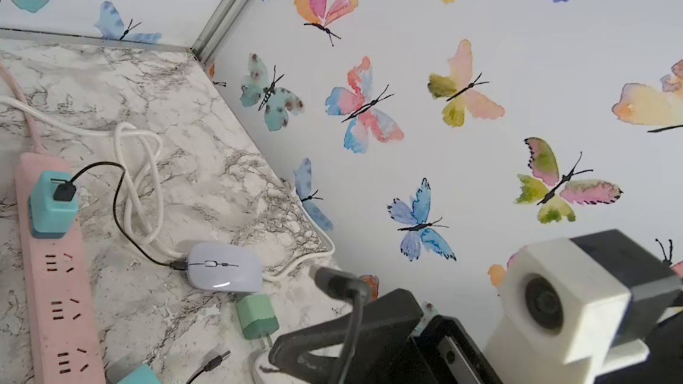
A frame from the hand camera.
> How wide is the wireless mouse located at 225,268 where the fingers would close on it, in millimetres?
60 mm
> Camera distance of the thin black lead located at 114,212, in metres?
Estimated at 0.454 m.
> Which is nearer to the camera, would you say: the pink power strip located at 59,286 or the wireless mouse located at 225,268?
The pink power strip is closer.
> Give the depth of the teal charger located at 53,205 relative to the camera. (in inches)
13.1 in or so.
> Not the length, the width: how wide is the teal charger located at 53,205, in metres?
Around 0.043 m across.
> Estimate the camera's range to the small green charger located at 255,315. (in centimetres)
I'd say 49.4 cm.
